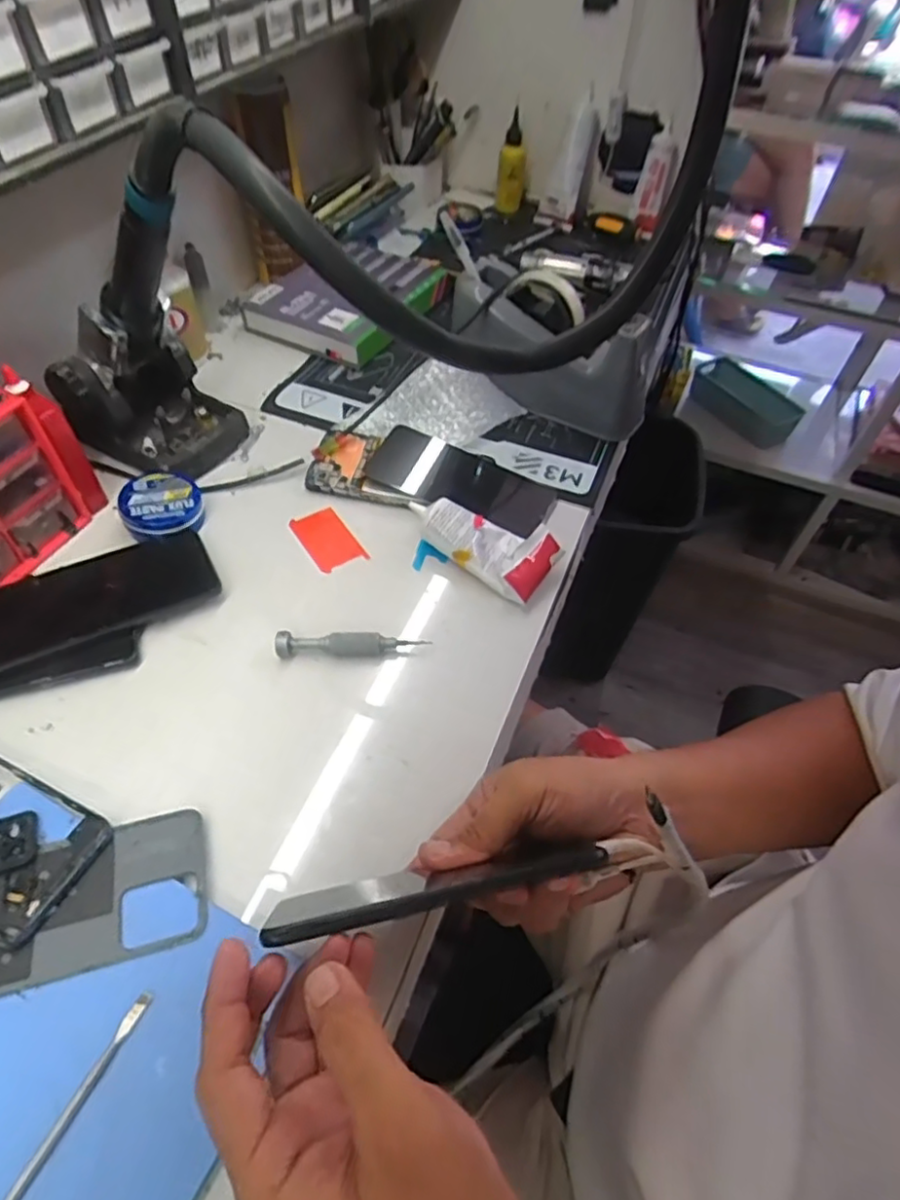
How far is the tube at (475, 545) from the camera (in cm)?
52.9
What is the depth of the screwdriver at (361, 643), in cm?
46.3
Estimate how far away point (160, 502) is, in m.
0.521
